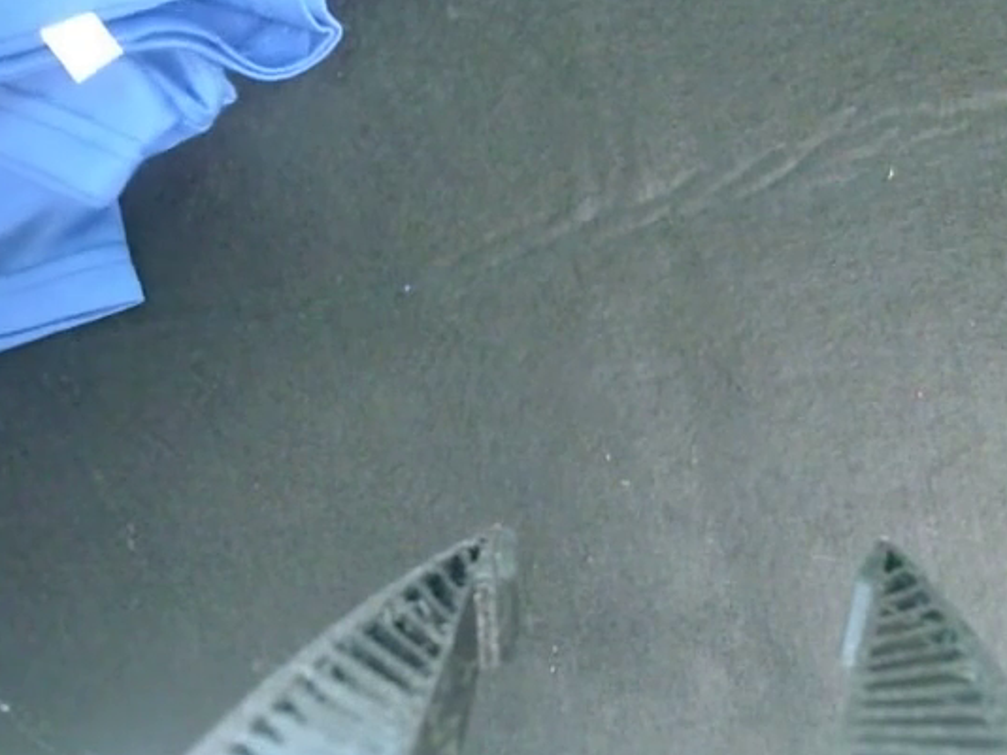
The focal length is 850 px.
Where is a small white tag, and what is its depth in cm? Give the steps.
Pixel: (80, 46)
Opposite edges: (59, 59), (104, 25)
Apparent size = sqrt((104 - 59)^2 + (59 - 25)^2) = 56 px
Real size: about 1.4 cm
Distance = focal length * real size / apparent size = 850 * 1.4 / 56 = 21.2 cm
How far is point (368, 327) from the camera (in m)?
0.256
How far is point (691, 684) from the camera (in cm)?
26.8
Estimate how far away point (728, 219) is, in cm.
25.1
